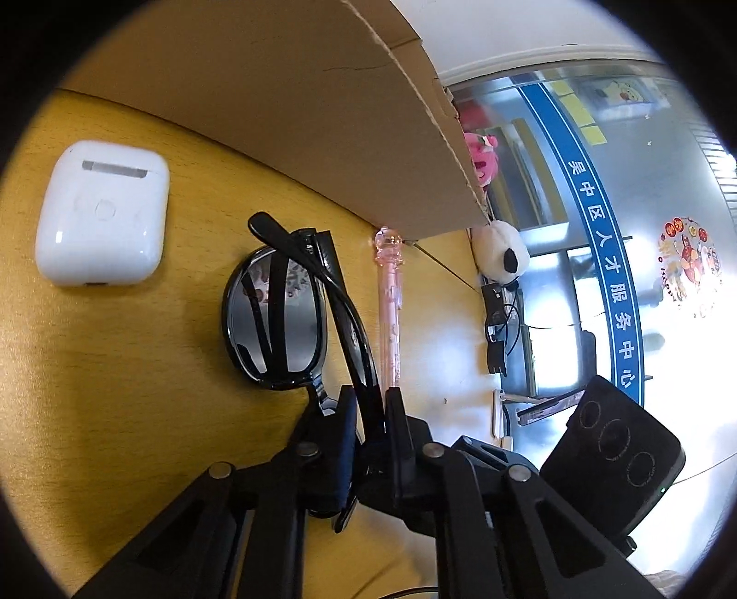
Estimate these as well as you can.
the spot at pixel (452,270) camera depth ... 39.7cm
the spot at pixel (477,400) range from camera ... 41.9cm
the open cardboard box @ (300,115) to the pink pen @ (390,300) straight line ... 13.0cm
proximity winner the pink pen @ (390,300) vs the open cardboard box @ (300,115) ... The open cardboard box
the spot at pixel (452,204) range from camera ... 15.8cm
the spot at pixel (556,365) camera distance ... 65.7cm
distance camera to the spot at pixel (510,228) ... 55.3cm
the spot at pixel (576,178) depth ... 58.8cm
